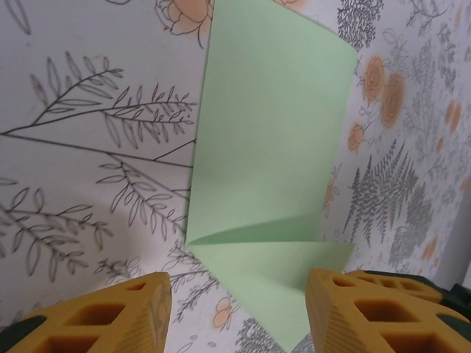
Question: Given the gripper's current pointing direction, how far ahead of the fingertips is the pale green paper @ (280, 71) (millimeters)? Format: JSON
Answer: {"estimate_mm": 66}

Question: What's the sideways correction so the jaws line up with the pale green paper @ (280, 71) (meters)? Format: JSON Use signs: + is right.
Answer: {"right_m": 0.019}

